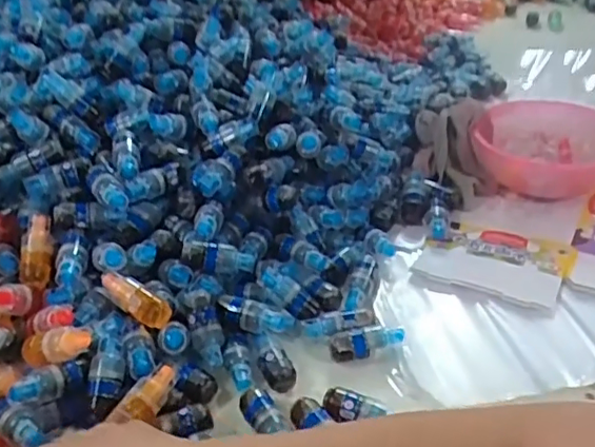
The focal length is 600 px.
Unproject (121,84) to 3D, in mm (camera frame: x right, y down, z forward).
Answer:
(-231, -182, 785)

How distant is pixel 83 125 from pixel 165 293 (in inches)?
9.94

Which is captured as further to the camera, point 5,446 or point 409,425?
point 5,446

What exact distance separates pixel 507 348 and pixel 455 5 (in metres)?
1.487

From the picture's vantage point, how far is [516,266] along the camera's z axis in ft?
2.342

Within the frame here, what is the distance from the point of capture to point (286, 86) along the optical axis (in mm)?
856

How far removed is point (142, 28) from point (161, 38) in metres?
0.029

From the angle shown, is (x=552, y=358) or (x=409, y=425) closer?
(x=409, y=425)

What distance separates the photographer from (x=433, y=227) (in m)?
0.769

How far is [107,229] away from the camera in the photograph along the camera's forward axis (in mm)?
684

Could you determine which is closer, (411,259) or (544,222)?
(411,259)

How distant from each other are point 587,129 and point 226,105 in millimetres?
524

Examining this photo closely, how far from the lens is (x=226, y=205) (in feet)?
2.407

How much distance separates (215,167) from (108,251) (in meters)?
0.161

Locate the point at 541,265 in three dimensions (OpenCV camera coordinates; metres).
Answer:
(0.292, 0.050, 0.714)

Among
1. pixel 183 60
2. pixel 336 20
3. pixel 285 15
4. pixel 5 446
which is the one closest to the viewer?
pixel 5 446

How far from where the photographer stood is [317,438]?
1.186 ft

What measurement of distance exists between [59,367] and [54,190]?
23.9cm

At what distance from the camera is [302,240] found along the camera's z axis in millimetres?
728

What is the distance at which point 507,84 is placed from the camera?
1.255 meters

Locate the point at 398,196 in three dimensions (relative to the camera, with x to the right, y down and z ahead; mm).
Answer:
(139, -37, 822)

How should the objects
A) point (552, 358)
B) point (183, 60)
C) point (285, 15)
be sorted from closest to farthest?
point (552, 358)
point (183, 60)
point (285, 15)

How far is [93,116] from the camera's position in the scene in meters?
0.763
